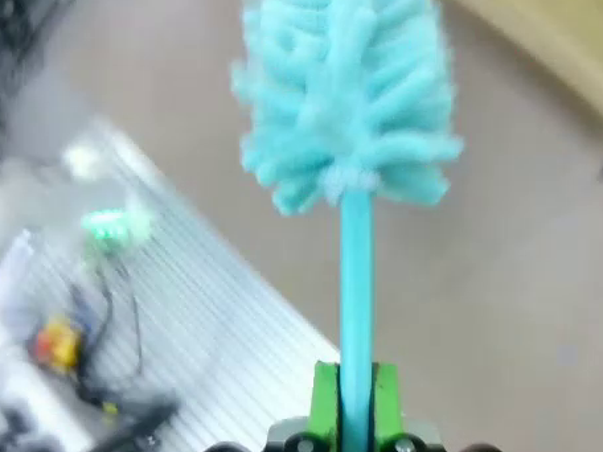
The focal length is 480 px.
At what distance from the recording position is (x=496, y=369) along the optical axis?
1.737 feet

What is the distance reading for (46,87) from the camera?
1886 millimetres

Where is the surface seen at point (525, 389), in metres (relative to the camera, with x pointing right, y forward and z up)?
(0.275, 0.518, -0.199)

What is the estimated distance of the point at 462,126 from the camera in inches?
21.37

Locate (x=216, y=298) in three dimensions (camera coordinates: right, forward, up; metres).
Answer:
(-0.146, 0.799, -0.122)

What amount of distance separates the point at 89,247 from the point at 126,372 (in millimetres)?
255

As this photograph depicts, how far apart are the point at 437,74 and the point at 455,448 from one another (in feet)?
1.808

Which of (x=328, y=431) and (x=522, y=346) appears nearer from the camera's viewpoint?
(x=328, y=431)

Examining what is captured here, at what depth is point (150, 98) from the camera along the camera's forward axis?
674 millimetres

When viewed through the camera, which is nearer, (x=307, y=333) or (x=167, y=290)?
(x=307, y=333)

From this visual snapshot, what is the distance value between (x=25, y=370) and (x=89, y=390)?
14.0 centimetres

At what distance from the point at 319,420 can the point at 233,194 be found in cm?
53.7

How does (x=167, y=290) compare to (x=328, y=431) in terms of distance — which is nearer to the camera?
(x=328, y=431)

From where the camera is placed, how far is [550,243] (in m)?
0.510

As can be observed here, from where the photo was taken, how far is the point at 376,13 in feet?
0.425

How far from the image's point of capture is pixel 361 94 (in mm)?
130

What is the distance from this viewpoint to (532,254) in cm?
51.7
